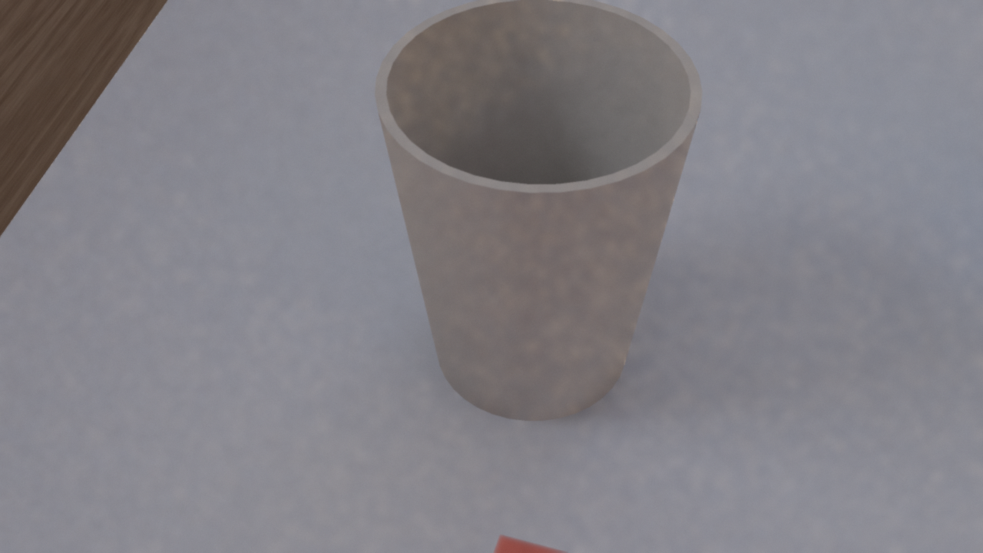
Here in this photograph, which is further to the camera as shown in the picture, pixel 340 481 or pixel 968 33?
pixel 968 33

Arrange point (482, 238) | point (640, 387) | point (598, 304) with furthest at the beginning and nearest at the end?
point (640, 387) > point (598, 304) > point (482, 238)

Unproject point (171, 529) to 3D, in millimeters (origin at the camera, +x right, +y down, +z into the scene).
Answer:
(-89, 71, 367)

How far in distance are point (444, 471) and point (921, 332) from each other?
0.160 metres

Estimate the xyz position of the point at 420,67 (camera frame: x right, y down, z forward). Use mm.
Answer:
(-20, -58, 365)

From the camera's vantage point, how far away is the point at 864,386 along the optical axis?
0.403m

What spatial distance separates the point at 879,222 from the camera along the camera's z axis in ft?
1.494

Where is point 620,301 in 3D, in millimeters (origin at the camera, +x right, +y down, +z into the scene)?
(35, 7, 361)

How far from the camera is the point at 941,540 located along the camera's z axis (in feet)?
1.194

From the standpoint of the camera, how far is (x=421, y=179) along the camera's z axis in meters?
0.327

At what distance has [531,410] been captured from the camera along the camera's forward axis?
0.390 metres

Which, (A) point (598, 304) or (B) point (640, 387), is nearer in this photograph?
(A) point (598, 304)

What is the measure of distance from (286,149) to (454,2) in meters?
0.113

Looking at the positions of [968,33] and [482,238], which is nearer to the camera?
[482,238]

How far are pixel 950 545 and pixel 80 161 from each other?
0.322 m

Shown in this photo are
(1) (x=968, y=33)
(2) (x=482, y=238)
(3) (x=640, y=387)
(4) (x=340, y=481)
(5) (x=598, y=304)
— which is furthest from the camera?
(1) (x=968, y=33)

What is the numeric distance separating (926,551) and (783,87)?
210 millimetres

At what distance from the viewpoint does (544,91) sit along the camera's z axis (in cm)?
38.8

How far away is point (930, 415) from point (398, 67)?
190mm

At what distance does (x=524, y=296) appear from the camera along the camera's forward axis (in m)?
0.346

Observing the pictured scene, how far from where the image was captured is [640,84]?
1.216ft

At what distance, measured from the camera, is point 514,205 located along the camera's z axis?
0.317 m

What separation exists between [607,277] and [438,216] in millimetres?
48
